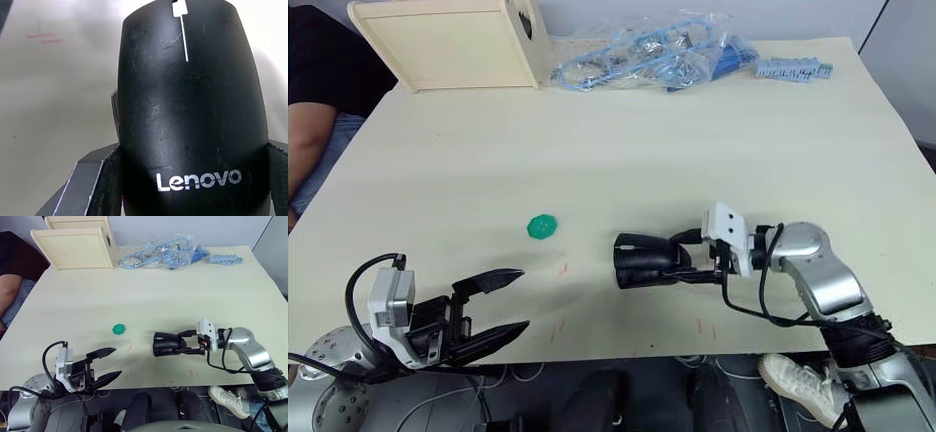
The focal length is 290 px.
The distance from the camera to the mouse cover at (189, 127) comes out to 8.7 cm.
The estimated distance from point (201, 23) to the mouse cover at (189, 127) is 4.4 cm.
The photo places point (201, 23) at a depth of 10.9 cm.
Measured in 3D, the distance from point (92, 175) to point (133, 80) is 4.6 cm.
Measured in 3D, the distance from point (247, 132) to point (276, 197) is 2.2 cm.
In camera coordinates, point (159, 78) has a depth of 9.9 cm.
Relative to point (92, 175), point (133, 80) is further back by 3.7 cm.
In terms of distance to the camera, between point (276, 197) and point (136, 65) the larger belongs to point (136, 65).
